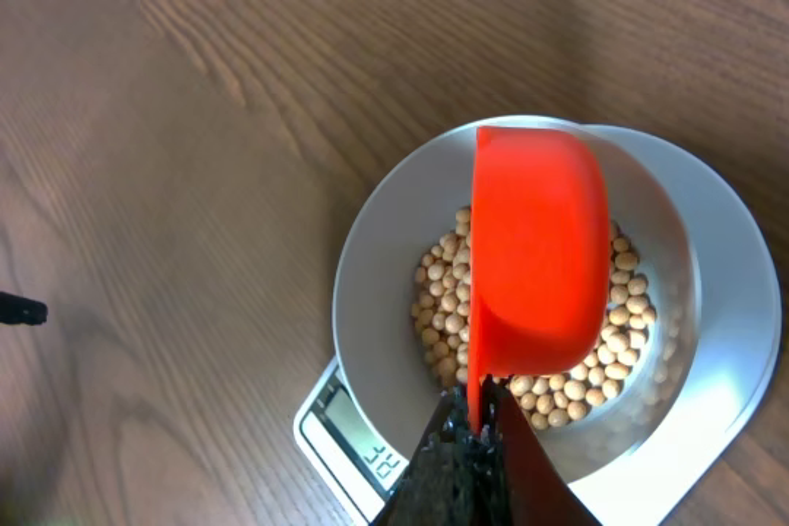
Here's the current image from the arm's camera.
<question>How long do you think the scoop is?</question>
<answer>5.4 cm</answer>
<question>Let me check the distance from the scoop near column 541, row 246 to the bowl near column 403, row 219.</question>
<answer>10.0 cm</answer>
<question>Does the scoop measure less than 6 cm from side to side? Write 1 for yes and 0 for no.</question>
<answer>1</answer>
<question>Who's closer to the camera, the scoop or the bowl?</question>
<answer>the scoop</answer>
